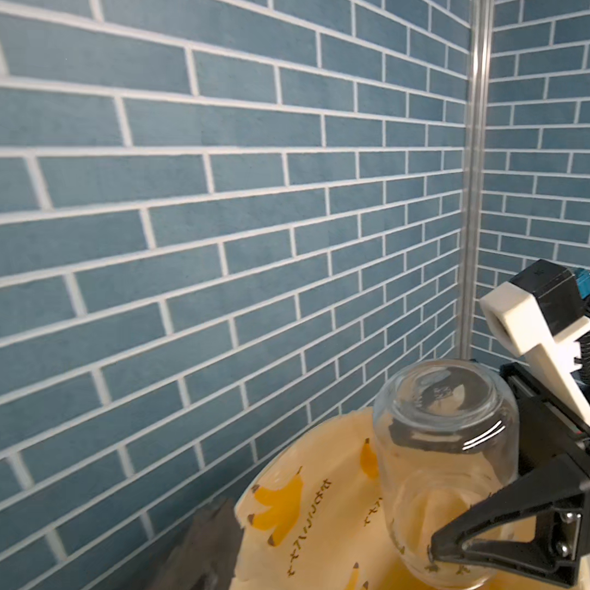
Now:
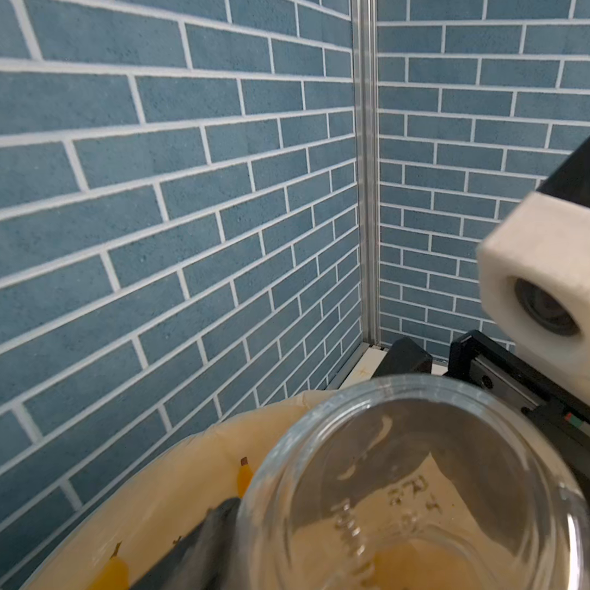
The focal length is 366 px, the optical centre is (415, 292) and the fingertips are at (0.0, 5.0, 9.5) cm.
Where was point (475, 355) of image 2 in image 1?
[512, 374]
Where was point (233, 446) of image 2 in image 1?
[360, 423]
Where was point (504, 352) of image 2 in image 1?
[526, 373]
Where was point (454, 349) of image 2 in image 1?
[502, 369]
